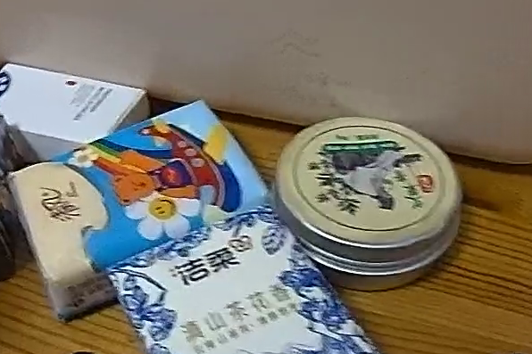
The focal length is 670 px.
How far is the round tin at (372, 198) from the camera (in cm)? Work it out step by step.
Actual size ~ 5.5 cm
Opposite edges: (313, 124), (429, 269)
Apparent size = sqrt((429 - 313)**2 + (269 - 124)**2) = 186 px
Depth = focal length * actual size / apparent size = 670 * 5.5 / 186 = 19.8 cm
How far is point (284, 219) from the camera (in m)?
0.181
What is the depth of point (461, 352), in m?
0.173
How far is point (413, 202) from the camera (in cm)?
18.0
